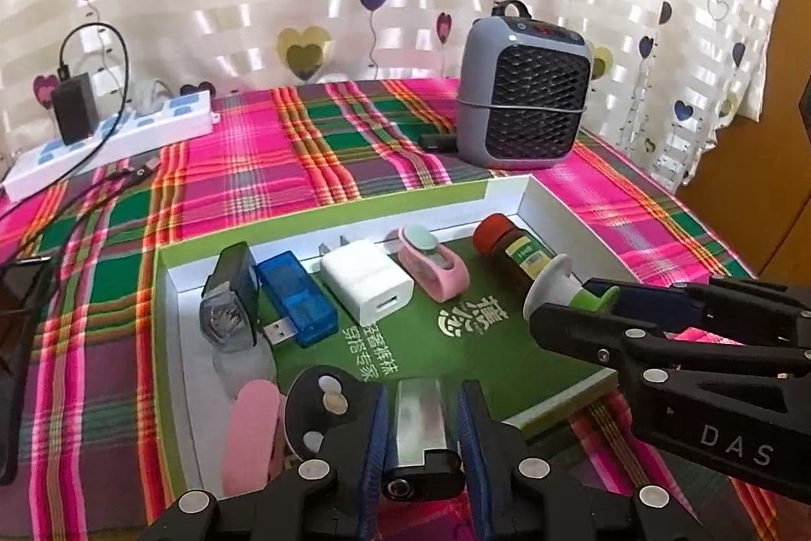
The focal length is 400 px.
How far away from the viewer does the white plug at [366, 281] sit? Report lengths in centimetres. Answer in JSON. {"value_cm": 19.2}
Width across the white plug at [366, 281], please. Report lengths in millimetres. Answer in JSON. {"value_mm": 44}
